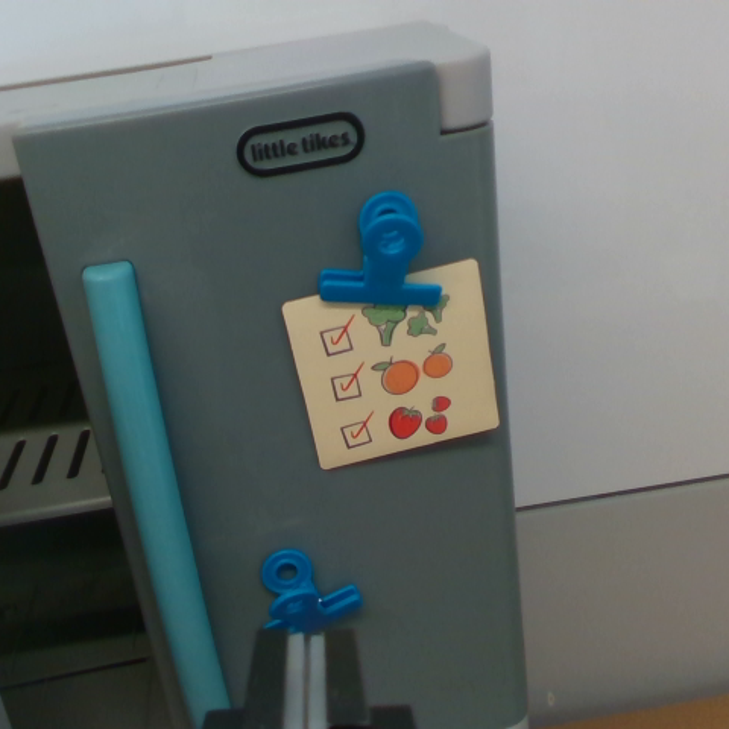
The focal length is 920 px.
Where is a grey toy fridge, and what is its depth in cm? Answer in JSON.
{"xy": [457, 69], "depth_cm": 35.1}
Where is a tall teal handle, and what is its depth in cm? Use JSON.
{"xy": [146, 486], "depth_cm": 36.7}
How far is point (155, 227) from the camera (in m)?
0.356
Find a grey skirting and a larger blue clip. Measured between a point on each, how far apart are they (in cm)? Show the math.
Grey skirting: pixel (670, 593), depth ≈ 69.9 cm
Larger blue clip: pixel (381, 251), depth ≈ 35.6 cm
Gap in the image plane ≈ 32.0 cm
Depth gap = 69.9 − 35.6 = 34.3 cm
Total distance = √(gap in the image plane² + depth gap²) = √(32.0² + 34.3²) = 46.9 cm
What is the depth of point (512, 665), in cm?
46.0
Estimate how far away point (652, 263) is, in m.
0.601
